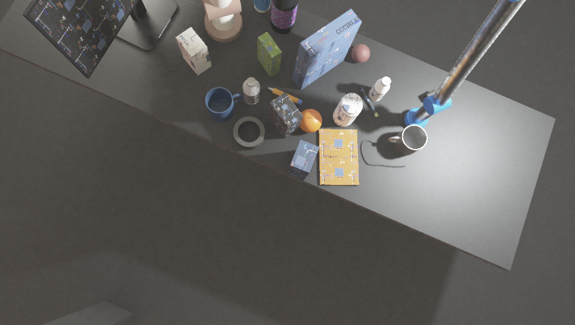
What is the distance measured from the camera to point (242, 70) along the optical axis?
1515 millimetres

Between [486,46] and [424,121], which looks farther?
[424,121]

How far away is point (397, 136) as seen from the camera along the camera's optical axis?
147.3cm

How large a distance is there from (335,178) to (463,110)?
549 millimetres

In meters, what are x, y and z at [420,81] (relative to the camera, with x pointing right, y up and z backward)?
(0.491, 0.300, -1.558)

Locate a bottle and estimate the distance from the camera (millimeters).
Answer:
[251,91], 1379 millimeters

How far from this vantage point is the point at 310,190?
2.23 metres

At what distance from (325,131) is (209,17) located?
1.775 feet

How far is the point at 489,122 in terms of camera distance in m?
1.55

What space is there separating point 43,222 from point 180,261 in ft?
2.33

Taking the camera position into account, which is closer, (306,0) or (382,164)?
(382,164)

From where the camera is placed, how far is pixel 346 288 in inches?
84.44

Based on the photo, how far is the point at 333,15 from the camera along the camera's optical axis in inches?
95.86

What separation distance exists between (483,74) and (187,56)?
5.904ft

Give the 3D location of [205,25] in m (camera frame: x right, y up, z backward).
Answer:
(-0.294, 0.491, -1.503)

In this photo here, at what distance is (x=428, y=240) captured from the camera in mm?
2225

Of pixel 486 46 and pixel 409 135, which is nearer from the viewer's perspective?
pixel 486 46

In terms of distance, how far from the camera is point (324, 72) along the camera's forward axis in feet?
4.96

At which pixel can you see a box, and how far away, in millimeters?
(285, 115), 1335 millimeters
